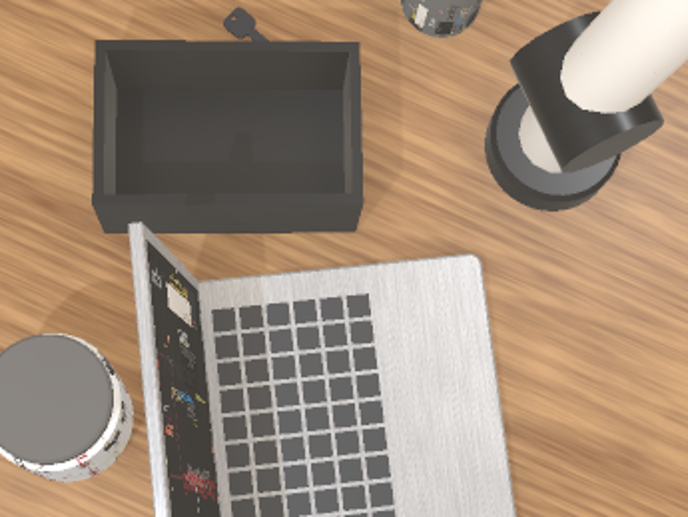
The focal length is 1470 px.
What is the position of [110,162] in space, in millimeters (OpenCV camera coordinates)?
(-161, -66, 1027)

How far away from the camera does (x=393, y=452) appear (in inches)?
40.22

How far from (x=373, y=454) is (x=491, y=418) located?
0.087 metres

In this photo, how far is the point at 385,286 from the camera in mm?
1046

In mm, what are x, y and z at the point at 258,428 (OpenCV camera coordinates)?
(-59, 117, 1019)

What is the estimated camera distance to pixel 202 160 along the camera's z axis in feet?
3.502

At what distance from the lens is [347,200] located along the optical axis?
38.79 inches

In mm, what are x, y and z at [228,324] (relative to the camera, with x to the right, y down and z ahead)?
(-81, 46, 1033)

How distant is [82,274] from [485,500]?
324 mm

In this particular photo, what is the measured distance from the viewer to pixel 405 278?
1048 mm

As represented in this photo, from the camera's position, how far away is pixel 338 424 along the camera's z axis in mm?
1022

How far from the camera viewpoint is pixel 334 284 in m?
1.044

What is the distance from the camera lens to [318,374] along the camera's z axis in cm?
102.9

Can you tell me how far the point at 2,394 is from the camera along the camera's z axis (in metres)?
0.905
